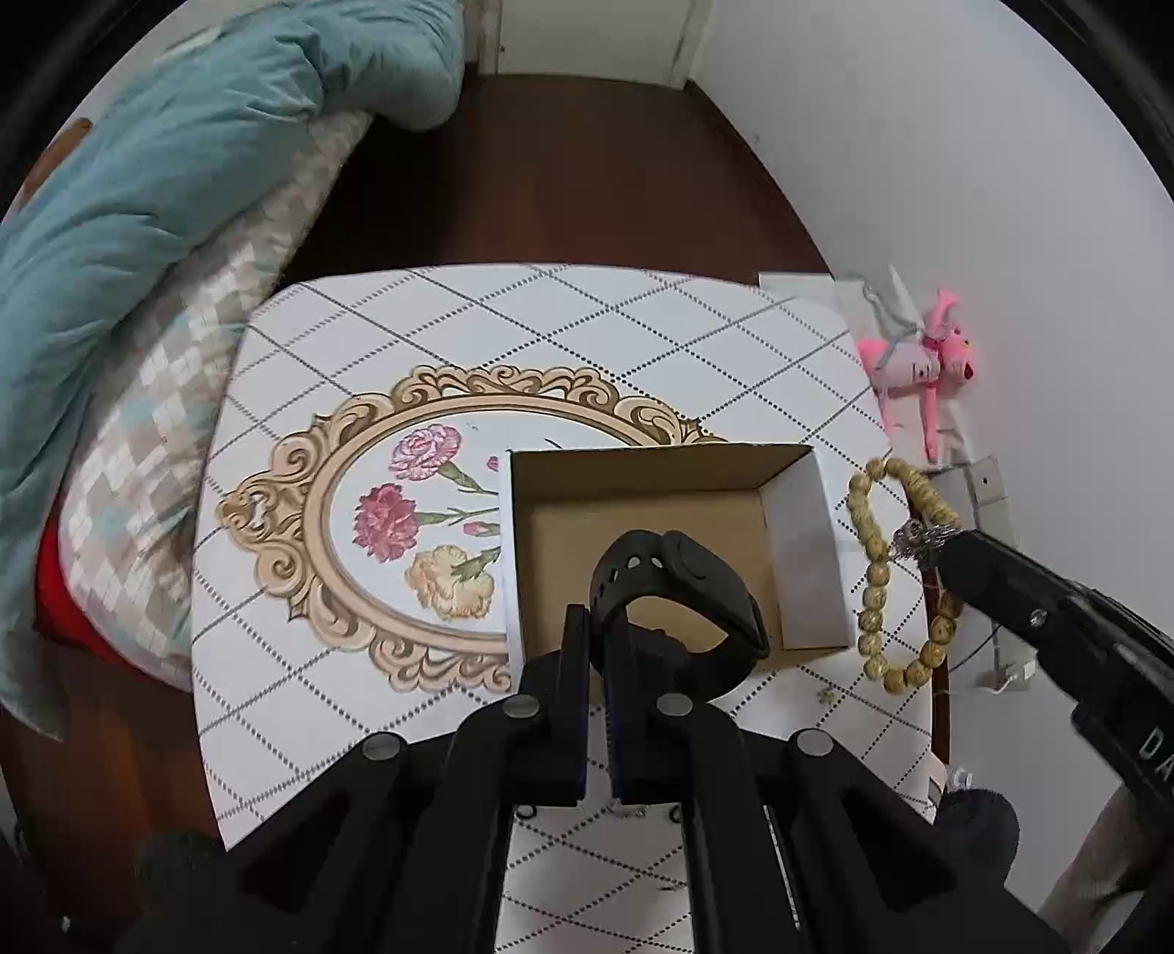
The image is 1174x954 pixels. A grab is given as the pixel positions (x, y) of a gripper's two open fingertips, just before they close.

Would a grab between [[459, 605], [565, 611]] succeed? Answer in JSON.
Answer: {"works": true}

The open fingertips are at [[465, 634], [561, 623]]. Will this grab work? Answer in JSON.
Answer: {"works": true}

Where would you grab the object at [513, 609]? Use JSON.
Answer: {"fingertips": [[483, 606], [540, 602]]}

